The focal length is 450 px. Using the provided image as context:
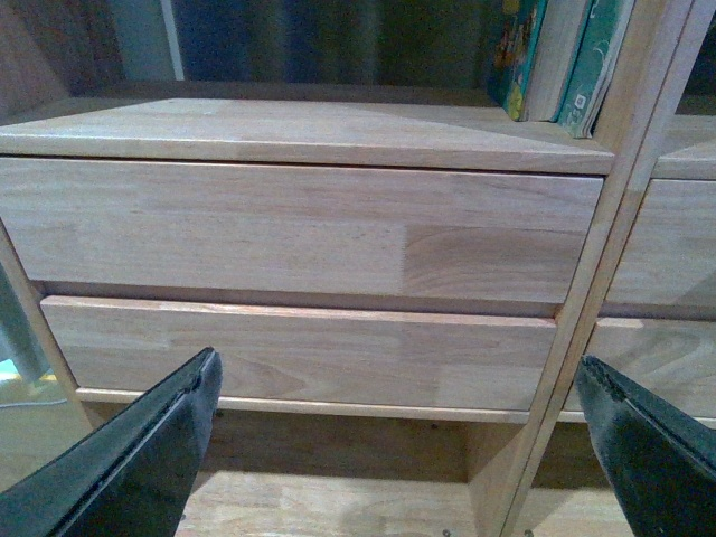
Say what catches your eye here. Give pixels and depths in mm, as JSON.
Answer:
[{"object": "upright books", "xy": [587, 62], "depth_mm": 395}, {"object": "drawer fronts", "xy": [292, 224], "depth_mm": 415}]

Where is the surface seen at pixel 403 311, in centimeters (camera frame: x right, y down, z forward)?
(4.8, 3.9, 47.1)

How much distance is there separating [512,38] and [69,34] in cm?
51.6

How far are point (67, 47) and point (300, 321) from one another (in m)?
0.428

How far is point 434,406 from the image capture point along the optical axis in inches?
21.08

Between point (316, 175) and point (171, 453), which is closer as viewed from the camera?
point (171, 453)

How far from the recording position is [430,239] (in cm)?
41.3

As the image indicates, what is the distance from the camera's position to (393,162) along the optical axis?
1.241 feet

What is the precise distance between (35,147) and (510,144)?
419 mm

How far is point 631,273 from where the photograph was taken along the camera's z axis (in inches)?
16.68

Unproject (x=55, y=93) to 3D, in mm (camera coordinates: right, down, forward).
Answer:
(-344, -206, 503)

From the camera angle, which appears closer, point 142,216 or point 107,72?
point 142,216

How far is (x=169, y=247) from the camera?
43.9 cm

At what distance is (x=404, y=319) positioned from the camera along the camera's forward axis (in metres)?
0.467

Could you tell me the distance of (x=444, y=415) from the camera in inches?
21.36

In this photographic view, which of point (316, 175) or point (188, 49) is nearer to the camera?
point (316, 175)

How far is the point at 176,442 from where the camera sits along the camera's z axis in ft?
0.263

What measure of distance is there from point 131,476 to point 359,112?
1.507ft
